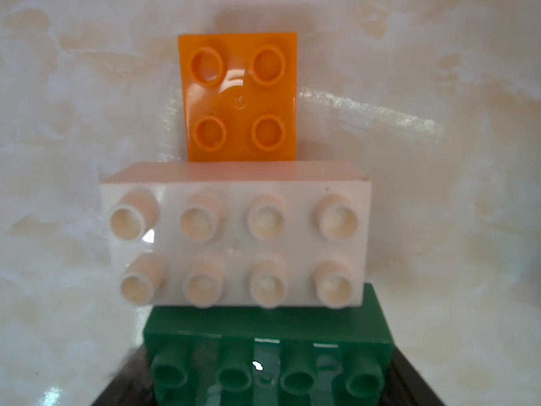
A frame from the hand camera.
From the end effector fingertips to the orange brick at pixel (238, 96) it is 0.075 m.
